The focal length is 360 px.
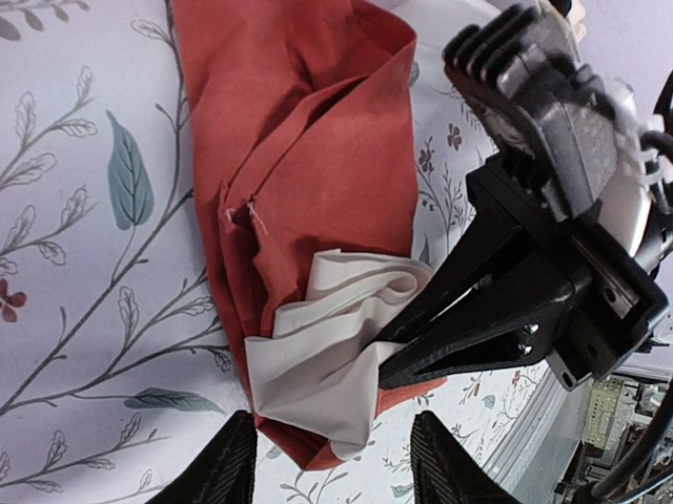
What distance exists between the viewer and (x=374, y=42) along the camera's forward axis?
13.4 cm

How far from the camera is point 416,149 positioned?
175 millimetres

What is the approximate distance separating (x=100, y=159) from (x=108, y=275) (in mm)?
33

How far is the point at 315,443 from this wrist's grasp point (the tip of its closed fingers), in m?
0.02

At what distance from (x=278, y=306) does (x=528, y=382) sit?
0.32 m

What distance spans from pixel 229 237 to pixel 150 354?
44 mm

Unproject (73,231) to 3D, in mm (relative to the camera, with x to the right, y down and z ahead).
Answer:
(-72, -4, 81)

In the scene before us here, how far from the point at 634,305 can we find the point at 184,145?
0.511 feet

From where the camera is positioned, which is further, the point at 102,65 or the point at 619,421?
the point at 619,421

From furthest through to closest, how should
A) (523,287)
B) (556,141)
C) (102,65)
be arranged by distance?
(523,287)
(102,65)
(556,141)

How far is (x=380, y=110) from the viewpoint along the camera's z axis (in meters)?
0.12

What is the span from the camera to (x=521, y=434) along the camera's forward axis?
0.32 meters

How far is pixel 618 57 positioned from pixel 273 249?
758mm

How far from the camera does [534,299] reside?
103 millimetres

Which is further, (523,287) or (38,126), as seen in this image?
(523,287)

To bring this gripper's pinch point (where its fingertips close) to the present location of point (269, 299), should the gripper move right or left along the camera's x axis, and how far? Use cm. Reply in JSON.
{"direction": "left", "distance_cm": 1.9}

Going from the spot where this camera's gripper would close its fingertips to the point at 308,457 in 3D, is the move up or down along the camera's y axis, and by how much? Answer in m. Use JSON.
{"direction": "down", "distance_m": 0.018}

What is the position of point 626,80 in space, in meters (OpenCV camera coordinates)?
(0.555, -0.317, 0.471)

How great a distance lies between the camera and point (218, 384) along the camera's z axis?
11.1cm

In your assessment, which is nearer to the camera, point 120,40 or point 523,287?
point 120,40

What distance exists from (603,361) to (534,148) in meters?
0.09

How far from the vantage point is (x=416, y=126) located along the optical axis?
17.4cm

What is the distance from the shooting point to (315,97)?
111 mm

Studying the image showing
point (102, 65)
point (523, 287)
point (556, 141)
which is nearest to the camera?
point (556, 141)

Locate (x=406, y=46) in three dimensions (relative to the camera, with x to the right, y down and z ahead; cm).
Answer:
(2.9, -7.9, 12.4)

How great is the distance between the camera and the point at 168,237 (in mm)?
100

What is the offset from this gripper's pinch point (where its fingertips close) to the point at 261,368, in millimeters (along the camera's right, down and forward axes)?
(-23, -14, 14)
